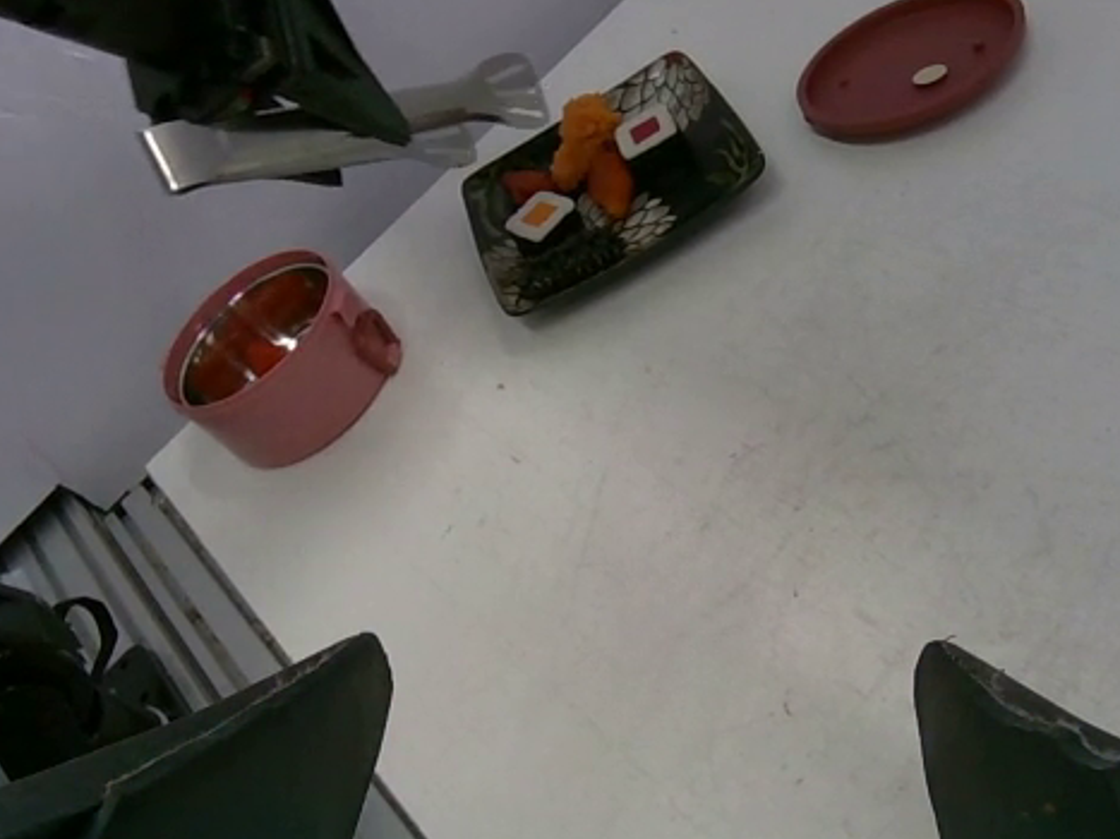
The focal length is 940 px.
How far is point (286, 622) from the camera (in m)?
0.569
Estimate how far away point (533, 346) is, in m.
0.612
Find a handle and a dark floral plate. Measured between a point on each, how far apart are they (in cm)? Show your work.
Handle: at (377, 341), depth ≈ 64.1 cm
Dark floral plate: at (718, 166), depth ≈ 60.3 cm
Difference in the image plane ≈ 25.4 cm
Depth difference = 64.1 − 60.3 = 3.8 cm
Distance = √(difference in the image plane² + depth difference²) = √(25.4² + 3.8²) = 25.7 cm
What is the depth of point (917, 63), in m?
0.596
